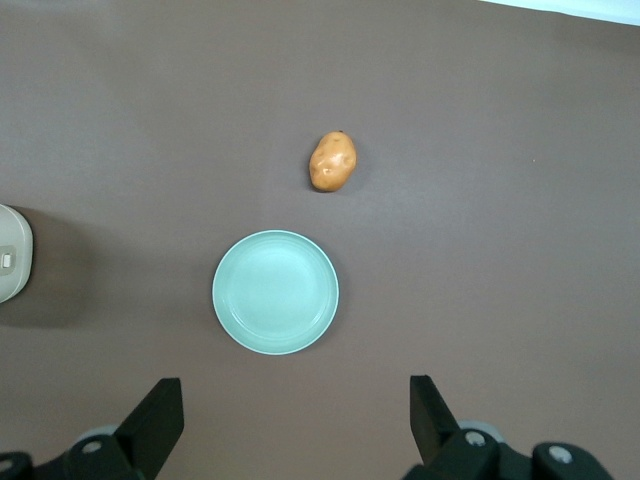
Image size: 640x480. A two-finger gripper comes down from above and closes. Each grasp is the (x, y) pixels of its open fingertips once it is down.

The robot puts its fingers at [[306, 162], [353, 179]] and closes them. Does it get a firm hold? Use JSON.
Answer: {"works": true}

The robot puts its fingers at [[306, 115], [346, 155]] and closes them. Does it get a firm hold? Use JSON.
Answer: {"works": false, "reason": "finger_hits_object"}

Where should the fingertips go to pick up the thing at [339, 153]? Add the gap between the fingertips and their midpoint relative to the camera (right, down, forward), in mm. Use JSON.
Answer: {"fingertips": [[308, 149], [357, 176]], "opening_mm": 85, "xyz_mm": [13, -120, 596]}

